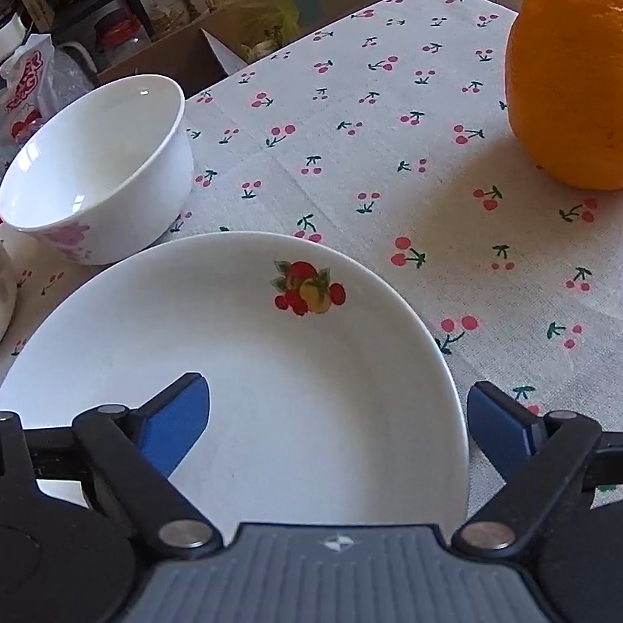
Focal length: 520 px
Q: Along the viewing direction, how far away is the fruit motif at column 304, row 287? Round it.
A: 18 centimeters.
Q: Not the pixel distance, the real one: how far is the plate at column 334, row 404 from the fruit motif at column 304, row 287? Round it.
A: 4 centimeters.
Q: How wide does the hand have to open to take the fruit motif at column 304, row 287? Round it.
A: 2 centimeters.
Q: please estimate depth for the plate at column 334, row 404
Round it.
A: 18 centimeters.
